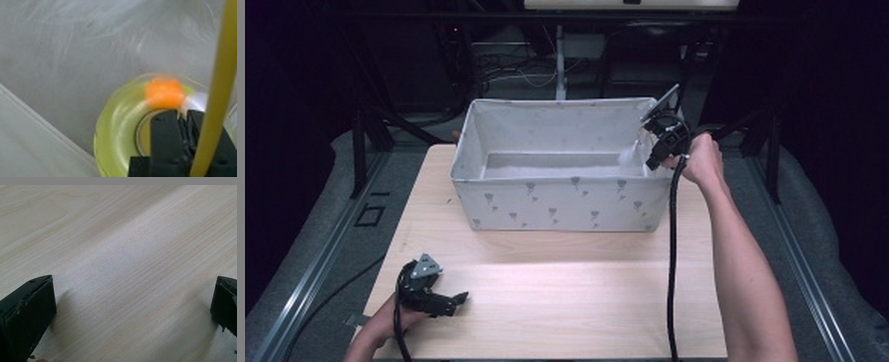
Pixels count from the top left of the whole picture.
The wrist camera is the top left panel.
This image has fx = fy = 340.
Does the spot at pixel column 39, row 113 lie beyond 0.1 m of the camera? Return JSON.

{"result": true}

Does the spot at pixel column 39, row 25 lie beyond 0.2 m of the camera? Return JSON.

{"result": true}

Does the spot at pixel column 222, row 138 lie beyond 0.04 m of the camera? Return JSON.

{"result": true}

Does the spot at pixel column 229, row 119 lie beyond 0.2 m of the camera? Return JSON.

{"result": true}

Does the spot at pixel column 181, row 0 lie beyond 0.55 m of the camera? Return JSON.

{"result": false}

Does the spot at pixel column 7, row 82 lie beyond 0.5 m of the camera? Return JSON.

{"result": false}

